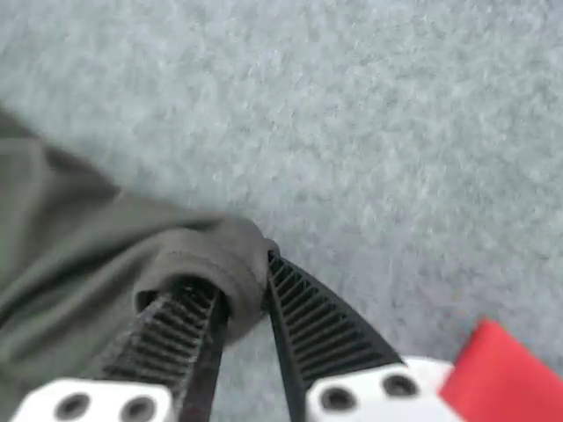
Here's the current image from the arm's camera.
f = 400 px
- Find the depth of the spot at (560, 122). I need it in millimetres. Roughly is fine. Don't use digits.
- one hundred eighty-eight millimetres
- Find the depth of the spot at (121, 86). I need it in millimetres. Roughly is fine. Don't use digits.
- one hundred fifty-eight millimetres
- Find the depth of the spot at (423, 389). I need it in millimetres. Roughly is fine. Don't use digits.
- seventy-five millimetres
